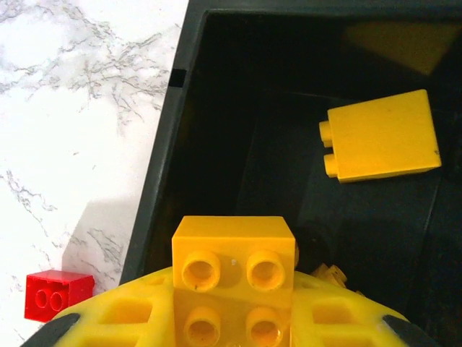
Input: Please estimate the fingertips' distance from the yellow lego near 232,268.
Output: About 2.5 centimeters
